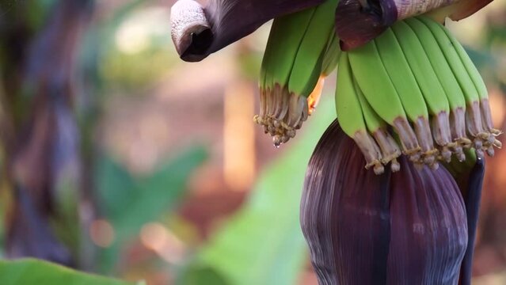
camera to the green banana seen at [447, 85] distance pls
Use cm. Digits only. 81.5
Give me the direct distance from the point at [350, 200] to the green banana seen at [447, 85]. Use cm. Digits only. 11.1
How far back from the lens is the point at [350, 200]? Use cm. Digits only. 83.0
What's the camera's distance to the point at [212, 46]? Use cm. Digits only. 78.3
Estimate the real-world distance between the point at [212, 46] and the point at [300, 18]. Use cm. Digits only. 9.0
How far does the camera sit from the point at [300, 18]? Use cm. Digits only. 84.0
